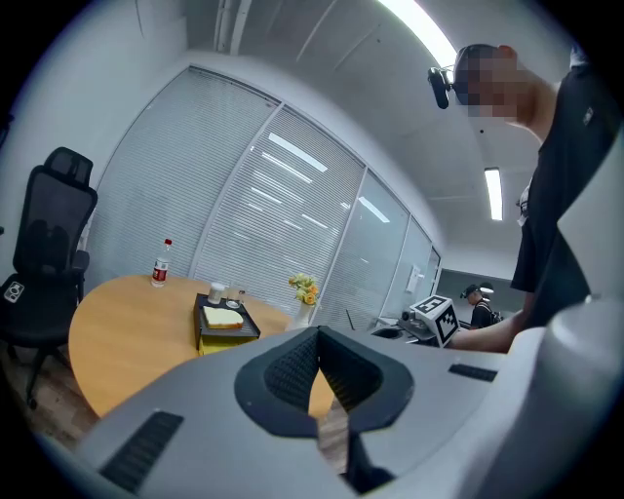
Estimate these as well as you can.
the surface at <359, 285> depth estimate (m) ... 1.62
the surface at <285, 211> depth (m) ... 1.16
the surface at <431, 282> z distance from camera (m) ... 2.80
